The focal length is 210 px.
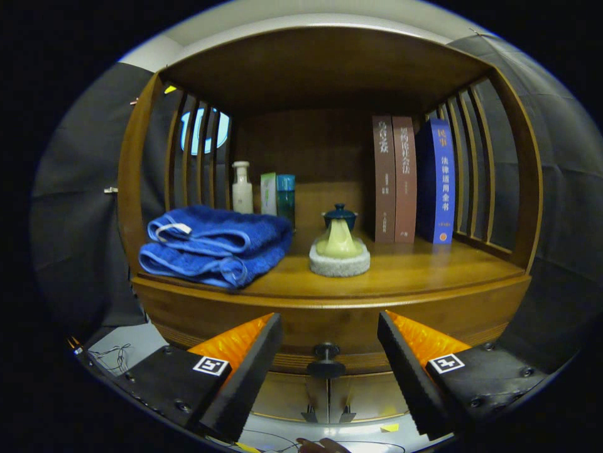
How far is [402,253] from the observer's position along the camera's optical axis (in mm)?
275

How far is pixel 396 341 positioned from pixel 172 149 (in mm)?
404

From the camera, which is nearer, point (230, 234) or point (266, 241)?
point (230, 234)

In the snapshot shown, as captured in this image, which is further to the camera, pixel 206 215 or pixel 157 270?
pixel 206 215

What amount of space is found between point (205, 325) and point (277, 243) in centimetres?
16.2

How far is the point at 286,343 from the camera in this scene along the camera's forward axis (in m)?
0.17

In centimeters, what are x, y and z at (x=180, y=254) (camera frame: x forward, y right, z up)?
(20.7, -14.2, -3.5)

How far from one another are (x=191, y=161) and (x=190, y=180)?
58 mm

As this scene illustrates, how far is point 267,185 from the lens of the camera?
42.4 cm

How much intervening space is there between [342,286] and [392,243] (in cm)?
18.4

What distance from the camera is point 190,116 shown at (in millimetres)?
307

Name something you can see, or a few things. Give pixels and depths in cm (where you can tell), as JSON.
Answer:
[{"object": "folded blue towel", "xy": [215, 245], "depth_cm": 21.3}, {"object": "small dark round knob", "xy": [326, 352]}, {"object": "white bottle", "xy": [242, 187], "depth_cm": 41.7}, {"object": "dark blue lidded pot", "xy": [340, 216]}, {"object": "countertop", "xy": [419, 270], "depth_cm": 20.8}]

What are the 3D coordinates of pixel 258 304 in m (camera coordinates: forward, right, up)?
(0.170, -0.041, -0.079)

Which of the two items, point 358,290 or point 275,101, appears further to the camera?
point 275,101

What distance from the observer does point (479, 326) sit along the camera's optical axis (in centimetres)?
14.3

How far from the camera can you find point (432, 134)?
0.900 ft

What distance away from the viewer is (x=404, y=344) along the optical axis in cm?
8.1

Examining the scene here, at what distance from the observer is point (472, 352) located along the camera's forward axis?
0.05 m
